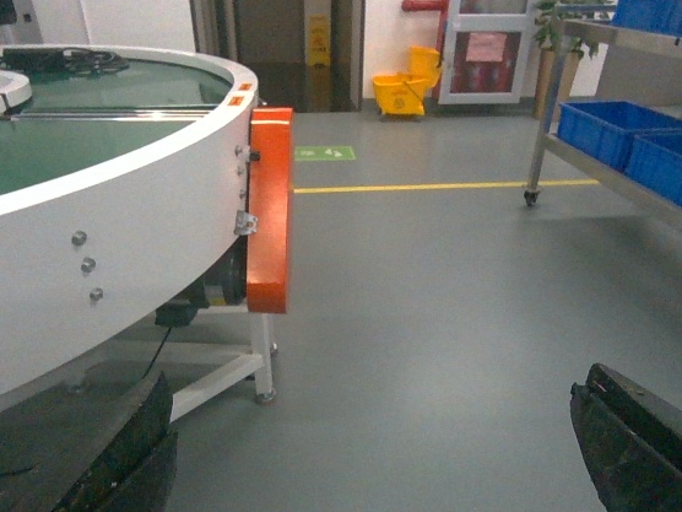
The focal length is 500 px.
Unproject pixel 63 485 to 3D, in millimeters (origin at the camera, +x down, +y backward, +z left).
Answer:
(31, -66, 38)

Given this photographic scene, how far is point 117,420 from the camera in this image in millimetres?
81

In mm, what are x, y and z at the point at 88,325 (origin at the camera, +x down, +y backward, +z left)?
(100, -698, 358)

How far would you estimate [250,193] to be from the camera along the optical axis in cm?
103.0

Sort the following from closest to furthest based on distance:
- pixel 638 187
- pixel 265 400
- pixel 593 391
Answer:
pixel 593 391 → pixel 265 400 → pixel 638 187

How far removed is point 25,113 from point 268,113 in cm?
55.5

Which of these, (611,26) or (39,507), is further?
(611,26)

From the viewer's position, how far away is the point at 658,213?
1751 mm

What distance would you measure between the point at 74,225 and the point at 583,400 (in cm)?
67.5

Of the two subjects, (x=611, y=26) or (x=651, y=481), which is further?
(x=611, y=26)

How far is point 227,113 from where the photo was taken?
95.5cm

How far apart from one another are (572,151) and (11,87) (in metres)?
2.10

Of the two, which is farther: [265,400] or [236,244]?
[265,400]

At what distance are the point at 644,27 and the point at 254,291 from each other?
75.87 inches

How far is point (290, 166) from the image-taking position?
1012 mm

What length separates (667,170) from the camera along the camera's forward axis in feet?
5.71

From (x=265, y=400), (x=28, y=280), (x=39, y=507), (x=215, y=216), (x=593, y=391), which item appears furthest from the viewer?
(x=265, y=400)

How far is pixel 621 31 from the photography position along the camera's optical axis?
190.5 centimetres

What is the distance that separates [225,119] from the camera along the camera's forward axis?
0.92m

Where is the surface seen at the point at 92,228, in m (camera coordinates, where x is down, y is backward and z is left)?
(-0.036, -0.666, 0.335)

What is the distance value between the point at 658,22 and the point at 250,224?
1833mm

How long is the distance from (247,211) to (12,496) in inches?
39.05

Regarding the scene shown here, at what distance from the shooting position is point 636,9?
2015 millimetres
